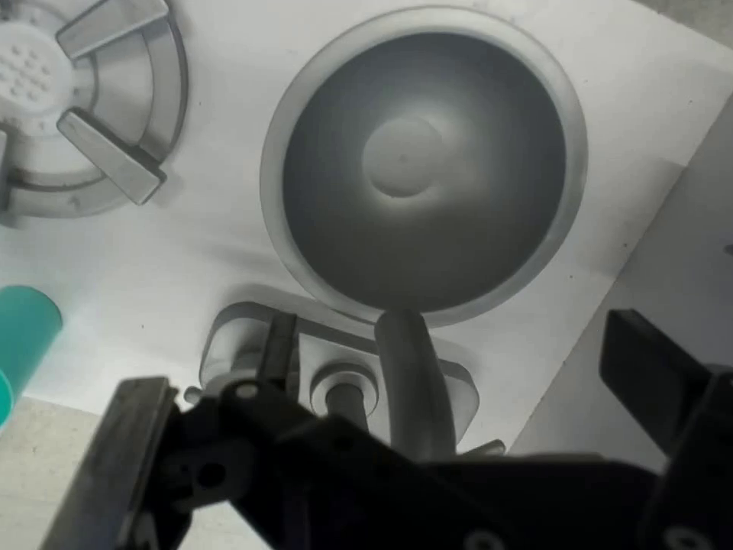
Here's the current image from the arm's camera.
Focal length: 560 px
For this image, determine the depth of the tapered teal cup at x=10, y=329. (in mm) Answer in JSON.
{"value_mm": 246}
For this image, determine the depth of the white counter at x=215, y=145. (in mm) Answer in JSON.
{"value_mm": 268}
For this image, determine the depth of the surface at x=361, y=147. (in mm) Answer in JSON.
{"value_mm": 282}
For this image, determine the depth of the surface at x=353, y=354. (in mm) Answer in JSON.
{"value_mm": 292}
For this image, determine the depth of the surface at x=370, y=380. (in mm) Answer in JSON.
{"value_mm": 294}
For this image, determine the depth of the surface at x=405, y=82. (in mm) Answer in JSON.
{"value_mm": 268}
